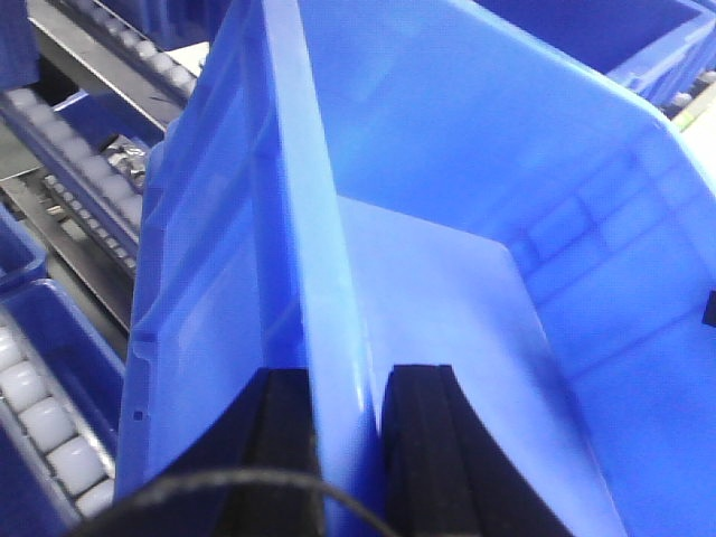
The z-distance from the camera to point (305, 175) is 0.118 m.
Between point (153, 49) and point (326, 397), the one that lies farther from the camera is point (153, 49).
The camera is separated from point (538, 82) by 0.339 m.
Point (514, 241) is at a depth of 0.482 m.
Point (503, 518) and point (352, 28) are 0.255 m apart.
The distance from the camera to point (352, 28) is 0.279 m.
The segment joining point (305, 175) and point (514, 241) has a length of 0.395 m.
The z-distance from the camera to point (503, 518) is 0.069 m.
